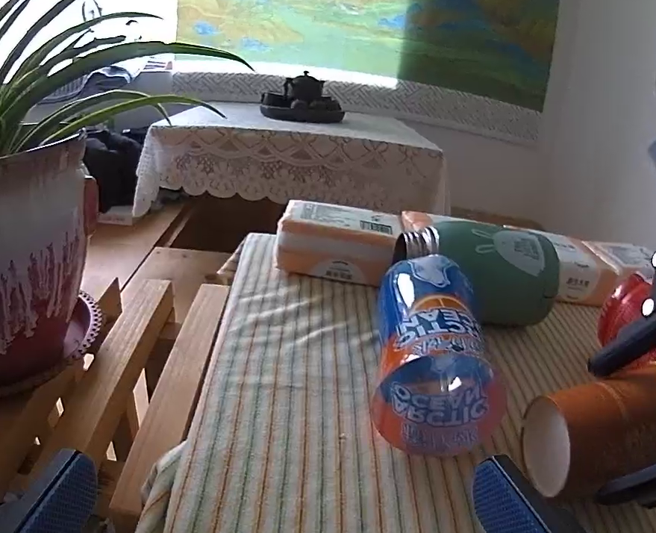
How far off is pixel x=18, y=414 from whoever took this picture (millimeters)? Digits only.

224

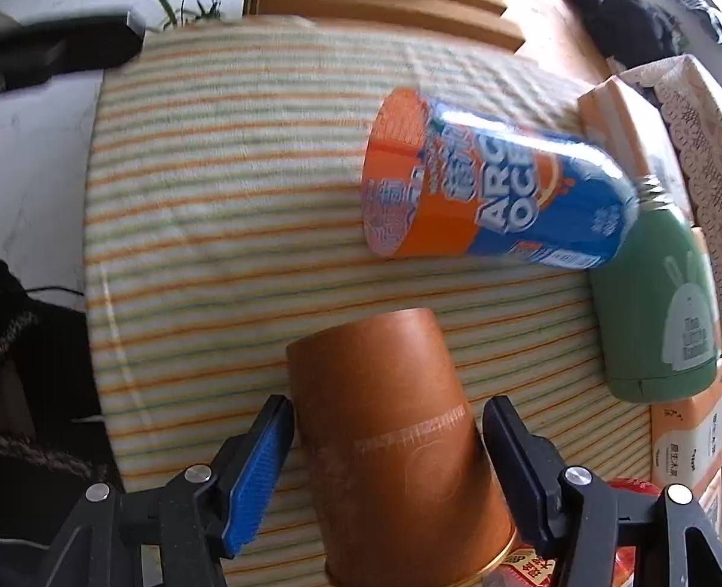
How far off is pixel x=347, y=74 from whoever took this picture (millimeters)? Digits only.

178

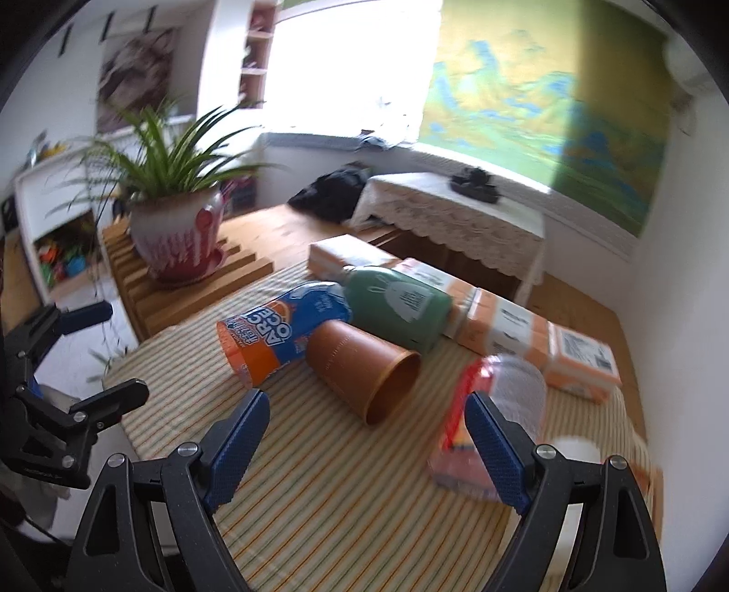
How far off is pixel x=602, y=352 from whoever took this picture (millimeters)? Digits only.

278

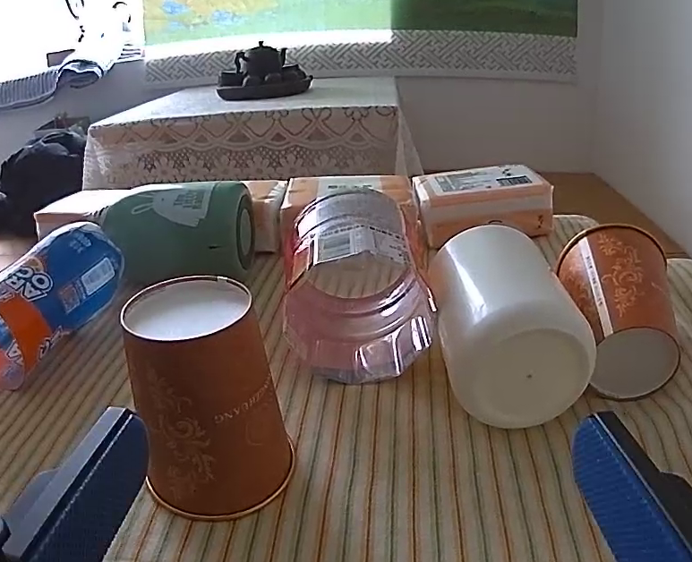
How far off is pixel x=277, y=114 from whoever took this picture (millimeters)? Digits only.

1116

